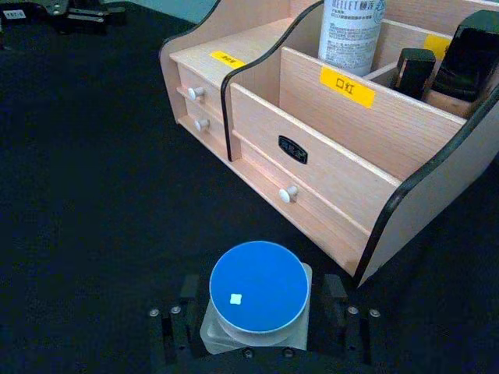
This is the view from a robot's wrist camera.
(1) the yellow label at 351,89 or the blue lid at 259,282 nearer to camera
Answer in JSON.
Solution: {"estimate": "blue lid"}
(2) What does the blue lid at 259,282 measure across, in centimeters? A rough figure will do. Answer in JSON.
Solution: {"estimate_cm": 5}
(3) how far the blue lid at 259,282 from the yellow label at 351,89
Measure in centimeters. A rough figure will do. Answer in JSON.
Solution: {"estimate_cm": 16}
